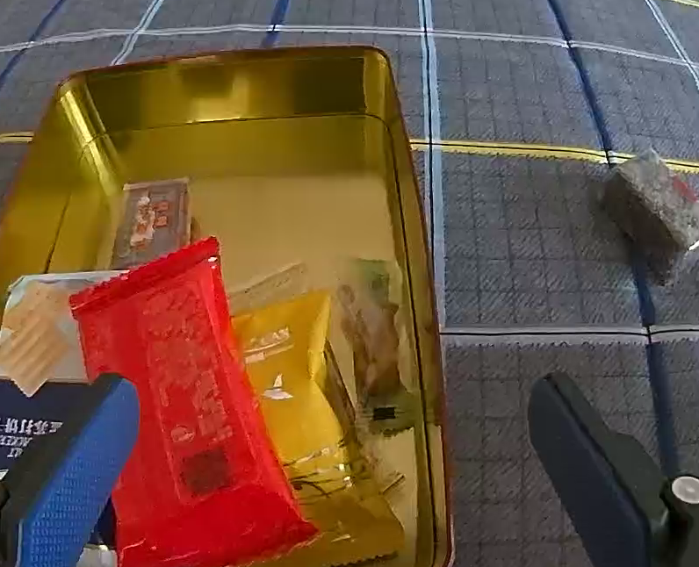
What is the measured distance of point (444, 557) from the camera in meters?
0.138

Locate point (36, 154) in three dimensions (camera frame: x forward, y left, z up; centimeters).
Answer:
(22.2, 15.0, 5.9)

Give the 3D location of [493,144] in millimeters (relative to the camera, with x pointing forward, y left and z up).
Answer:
(281, -79, 75)

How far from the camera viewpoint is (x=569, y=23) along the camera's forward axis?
34.5 centimetres

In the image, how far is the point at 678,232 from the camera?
0.220 metres

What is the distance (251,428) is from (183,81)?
191 mm

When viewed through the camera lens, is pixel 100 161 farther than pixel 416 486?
Yes

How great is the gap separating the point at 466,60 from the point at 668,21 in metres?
0.211

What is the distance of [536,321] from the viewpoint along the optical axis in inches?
9.00

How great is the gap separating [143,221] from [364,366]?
11.5cm

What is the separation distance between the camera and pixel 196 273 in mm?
181

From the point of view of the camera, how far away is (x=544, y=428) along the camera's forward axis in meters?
0.101

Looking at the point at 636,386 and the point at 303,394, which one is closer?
the point at 303,394

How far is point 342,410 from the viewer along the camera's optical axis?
183mm

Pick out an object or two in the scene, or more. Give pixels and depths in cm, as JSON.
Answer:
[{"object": "small red-printed bar", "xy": [154, 223], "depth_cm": 22.6}, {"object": "yellow pouch", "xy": [293, 381], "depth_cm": 16.9}, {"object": "checked cloth", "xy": [513, 56], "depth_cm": 32.1}, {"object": "tin", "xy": [205, 91], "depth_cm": 26.6}]

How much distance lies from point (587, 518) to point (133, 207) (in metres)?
0.218

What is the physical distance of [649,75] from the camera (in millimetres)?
317
